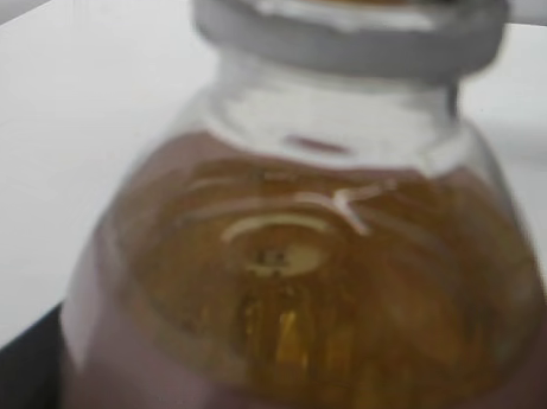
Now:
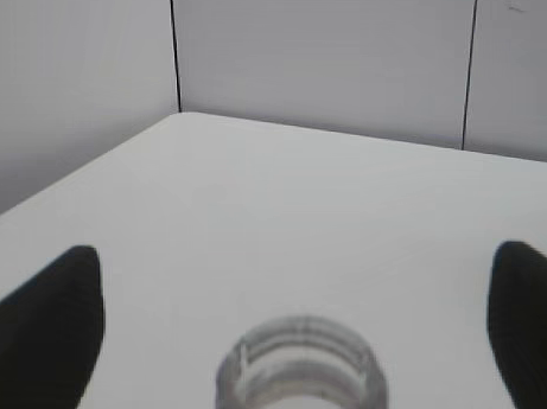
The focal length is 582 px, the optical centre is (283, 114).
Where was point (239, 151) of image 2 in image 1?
[140, 24]
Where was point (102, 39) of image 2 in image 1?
out of view
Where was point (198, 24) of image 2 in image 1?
out of view
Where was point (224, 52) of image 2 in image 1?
out of view
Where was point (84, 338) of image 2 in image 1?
on the gripper
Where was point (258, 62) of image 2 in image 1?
out of view
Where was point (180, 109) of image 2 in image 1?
out of view
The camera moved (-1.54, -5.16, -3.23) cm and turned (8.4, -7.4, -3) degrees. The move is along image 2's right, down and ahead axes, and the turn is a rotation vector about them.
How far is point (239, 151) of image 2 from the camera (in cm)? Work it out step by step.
Same point in image 1: (140, 24)
Lens distortion: small
With the camera's turn undone = (140, 24) rotated by (-8.4, 7.4, 3) degrees = (222, 106)
Parallax in y = 106 - 151 = -45 px
Pixels from centre = 106 - 114 = -8 px
Depth = (focal length * move down - pixels from centre * move ahead) / parallax = (582 * (-5.16) - (-8) * (-3.23)) / (-45) = (-3003.12 - 25.84) / (-45) = -3028.96 / (-45) = 67.3 cm
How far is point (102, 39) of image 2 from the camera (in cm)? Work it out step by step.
Same point in image 1: out of view, so can't triangulate
Estimated depth ~ 68.5 cm
